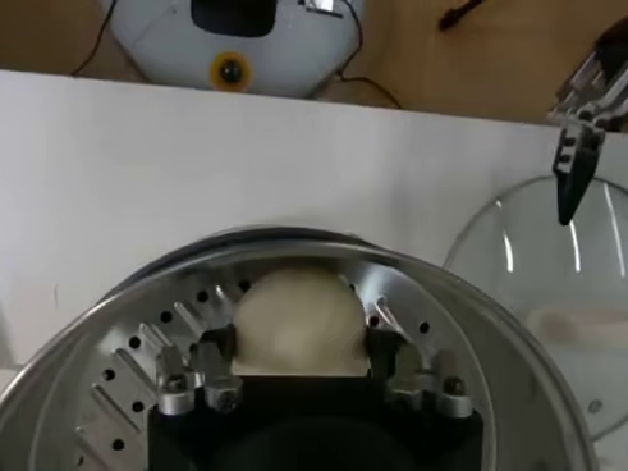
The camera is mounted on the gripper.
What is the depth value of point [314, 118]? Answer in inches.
Roughly 15.5 in.
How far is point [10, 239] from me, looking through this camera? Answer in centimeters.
Roughly 33.7 cm.
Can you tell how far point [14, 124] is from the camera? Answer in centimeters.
Roughly 33.3 cm.
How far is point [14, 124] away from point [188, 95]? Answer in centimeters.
Roughly 14.8 cm.
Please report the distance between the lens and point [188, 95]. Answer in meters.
Roughly 0.366 m.
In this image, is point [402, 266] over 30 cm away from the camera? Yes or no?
No.
